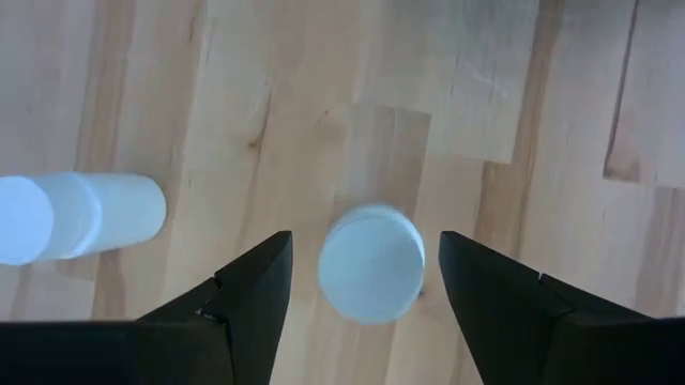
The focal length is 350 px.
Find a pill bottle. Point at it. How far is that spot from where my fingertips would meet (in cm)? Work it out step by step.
Where the fingertips would meet: pixel (375, 249), depth ≈ 10.9 cm
Pill bottle: pixel (373, 263), depth ≈ 11.7 cm
Ahead = object depth - fingertip depth = 11.7 - 10.9 = 0.8 cm
Right of the fingertips ≈ 0.0 cm
Down from the fingertips ≈ 0.6 cm
Distance = sqrt(ahead^2 + right^2 + down^2) = sqrt(0.8^2 + 0.0^2 + 0.6^2) = 1.0 cm
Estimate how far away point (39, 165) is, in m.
0.213
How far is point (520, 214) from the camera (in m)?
0.177
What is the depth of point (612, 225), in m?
0.172
